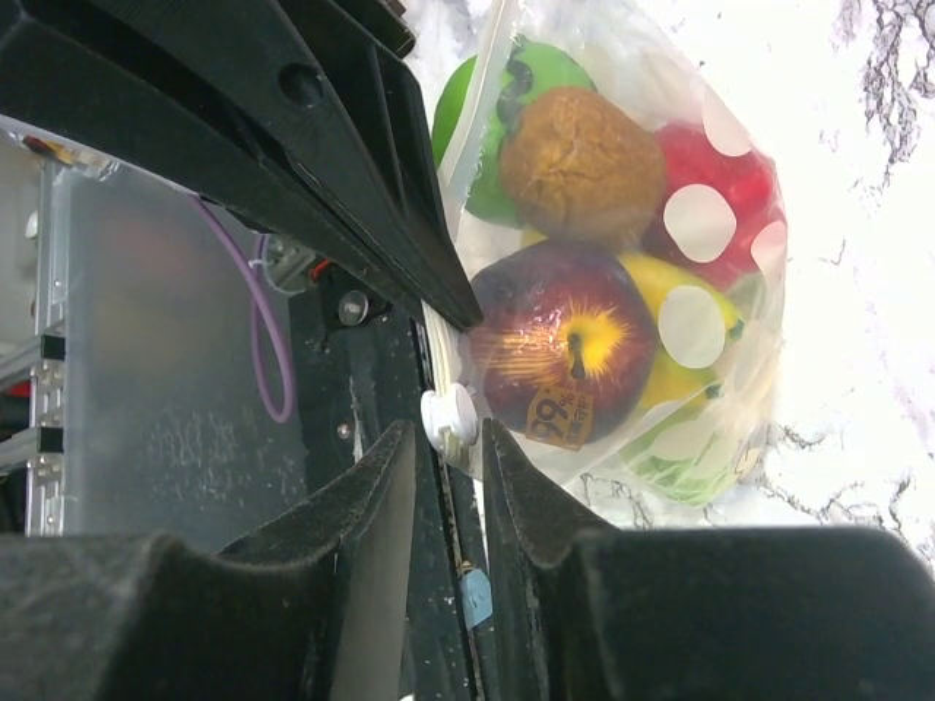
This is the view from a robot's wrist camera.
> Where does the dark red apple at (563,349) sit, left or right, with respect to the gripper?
Right
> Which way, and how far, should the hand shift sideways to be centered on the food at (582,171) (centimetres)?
Right: 4cm
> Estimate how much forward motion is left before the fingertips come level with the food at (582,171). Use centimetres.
9cm
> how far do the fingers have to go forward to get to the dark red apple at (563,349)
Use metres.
0.04m
